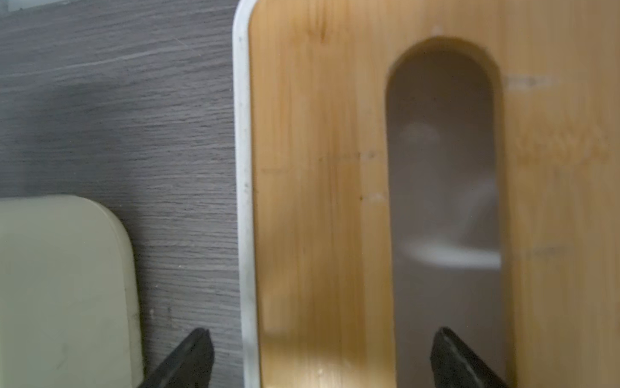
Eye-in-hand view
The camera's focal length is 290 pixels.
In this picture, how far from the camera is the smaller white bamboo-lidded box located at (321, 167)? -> Roughly 8.2 cm.
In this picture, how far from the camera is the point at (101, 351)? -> Roughly 15.6 cm.
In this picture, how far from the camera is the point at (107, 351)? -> Roughly 15.9 cm.
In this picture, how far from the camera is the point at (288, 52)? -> Roughly 8.7 cm.
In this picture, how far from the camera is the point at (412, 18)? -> Roughly 7.7 cm.
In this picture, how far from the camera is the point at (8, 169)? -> Roughly 22.1 cm.
